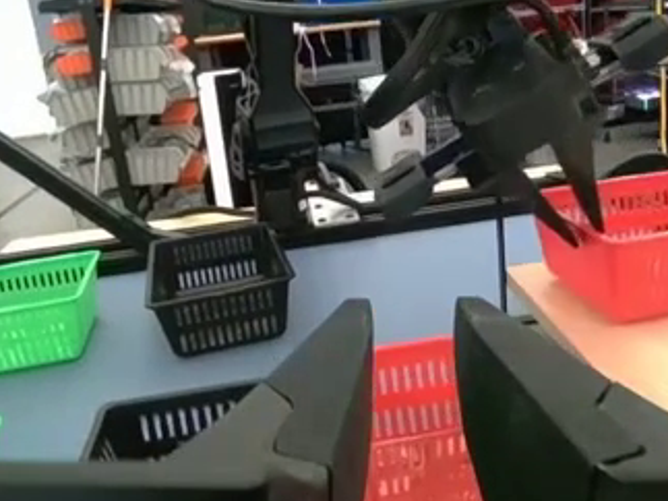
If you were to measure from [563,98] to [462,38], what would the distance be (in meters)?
0.059

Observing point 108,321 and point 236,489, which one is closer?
point 236,489

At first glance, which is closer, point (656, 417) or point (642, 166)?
point (656, 417)

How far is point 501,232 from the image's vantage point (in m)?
0.550

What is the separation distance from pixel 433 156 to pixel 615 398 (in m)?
0.313

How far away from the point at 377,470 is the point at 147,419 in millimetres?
124

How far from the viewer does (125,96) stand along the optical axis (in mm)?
2468

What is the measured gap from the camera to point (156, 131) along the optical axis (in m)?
2.659

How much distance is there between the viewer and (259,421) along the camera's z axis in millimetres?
66

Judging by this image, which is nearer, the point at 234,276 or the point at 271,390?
the point at 271,390

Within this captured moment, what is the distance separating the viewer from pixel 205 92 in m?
2.253

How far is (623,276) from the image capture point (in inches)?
14.85

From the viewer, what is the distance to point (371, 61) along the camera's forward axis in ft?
12.566

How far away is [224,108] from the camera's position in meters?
2.271

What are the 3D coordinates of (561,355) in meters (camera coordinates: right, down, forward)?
(0.028, 0.013, 0.082)

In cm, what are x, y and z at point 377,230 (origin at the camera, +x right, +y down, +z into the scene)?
(4.6, -2.1, 69.8)

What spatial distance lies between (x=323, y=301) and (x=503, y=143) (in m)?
0.270

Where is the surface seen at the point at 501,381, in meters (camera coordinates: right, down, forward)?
(0.020, 0.016, 0.082)

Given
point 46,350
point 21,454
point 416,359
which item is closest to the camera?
point 416,359

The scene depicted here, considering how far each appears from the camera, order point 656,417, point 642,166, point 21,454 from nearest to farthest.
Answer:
point 656,417, point 21,454, point 642,166

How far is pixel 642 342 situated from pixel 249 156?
1.411 ft

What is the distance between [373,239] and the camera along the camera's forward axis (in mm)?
691

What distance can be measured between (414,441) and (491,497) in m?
0.298
